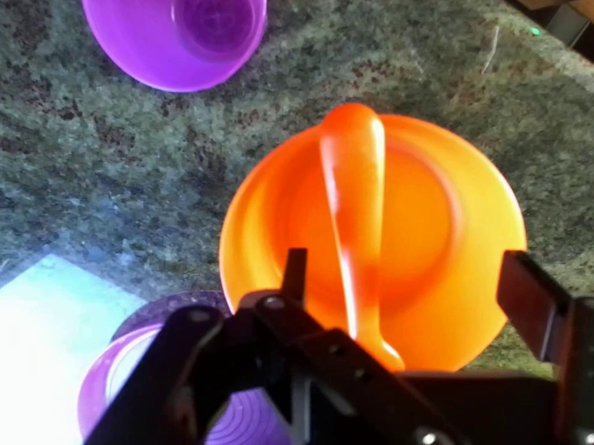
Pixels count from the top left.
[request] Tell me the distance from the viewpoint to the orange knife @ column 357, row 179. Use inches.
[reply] 5.8 inches
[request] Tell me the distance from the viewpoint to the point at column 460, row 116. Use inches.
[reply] 11.1 inches
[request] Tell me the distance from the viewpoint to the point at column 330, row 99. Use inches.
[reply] 11.1 inches
